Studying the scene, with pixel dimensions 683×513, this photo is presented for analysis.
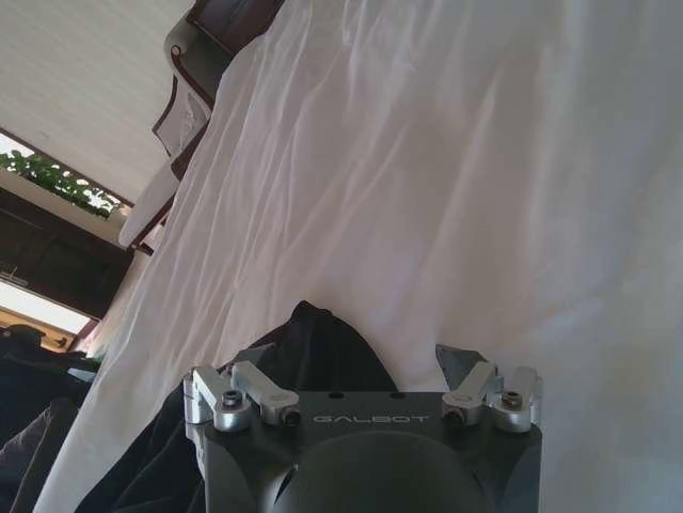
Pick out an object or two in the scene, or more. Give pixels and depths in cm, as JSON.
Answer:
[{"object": "dark T-shirt", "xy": [321, 340], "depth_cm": 26.8}]

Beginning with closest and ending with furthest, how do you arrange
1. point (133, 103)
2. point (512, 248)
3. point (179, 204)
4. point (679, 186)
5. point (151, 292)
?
point (679, 186) → point (512, 248) → point (151, 292) → point (179, 204) → point (133, 103)

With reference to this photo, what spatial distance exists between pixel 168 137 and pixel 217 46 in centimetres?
102.7

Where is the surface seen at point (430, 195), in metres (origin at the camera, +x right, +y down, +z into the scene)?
(0.064, -0.044, 0.282)

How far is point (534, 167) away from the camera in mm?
231

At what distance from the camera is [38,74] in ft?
10.77

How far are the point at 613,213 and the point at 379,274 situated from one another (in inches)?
5.37

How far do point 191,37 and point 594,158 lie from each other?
9.640ft

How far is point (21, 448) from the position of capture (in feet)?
2.41

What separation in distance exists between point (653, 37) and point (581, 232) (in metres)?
0.12

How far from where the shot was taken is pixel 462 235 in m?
0.24

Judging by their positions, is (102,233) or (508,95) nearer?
(508,95)

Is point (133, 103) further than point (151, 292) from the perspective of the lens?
Yes

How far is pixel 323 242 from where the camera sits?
351 millimetres

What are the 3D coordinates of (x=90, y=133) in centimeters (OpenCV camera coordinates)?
(-216.6, -111.8, 363.9)

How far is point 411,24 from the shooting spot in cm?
43.8

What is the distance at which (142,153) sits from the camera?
3780 millimetres

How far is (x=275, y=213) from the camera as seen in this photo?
1.520ft
